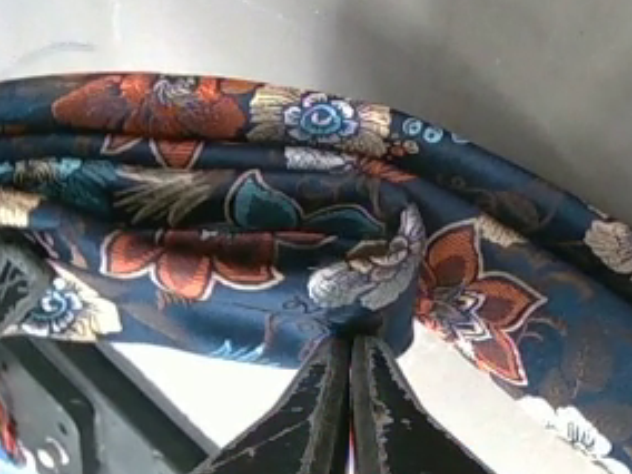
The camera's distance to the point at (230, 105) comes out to 139 mm.
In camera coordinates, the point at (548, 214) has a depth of 132 mm.
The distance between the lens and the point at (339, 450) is 99 mm.
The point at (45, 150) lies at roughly 137 mm from the camera.
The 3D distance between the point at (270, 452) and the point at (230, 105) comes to 63 mm.
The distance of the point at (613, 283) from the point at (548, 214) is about 14 mm.
